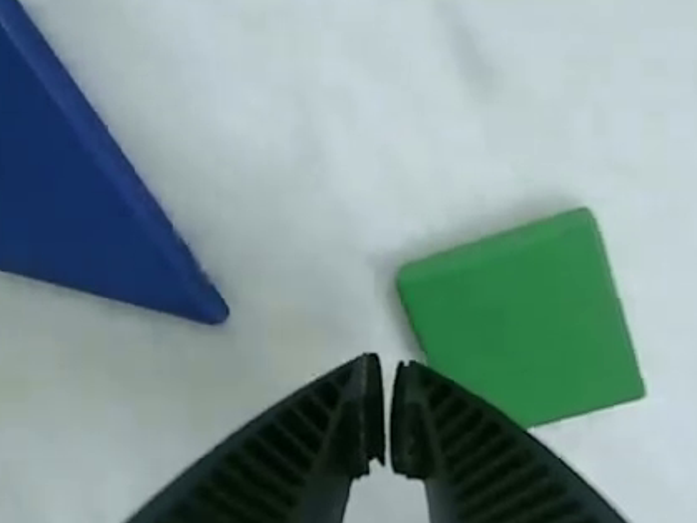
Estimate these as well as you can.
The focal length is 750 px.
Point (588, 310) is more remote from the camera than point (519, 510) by 3.5 centimeters.
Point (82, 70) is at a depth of 13.2 centimeters.
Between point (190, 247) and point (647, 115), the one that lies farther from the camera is point (190, 247).
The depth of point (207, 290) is 13.6 centimeters.
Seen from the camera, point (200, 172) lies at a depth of 13.4 centimeters.
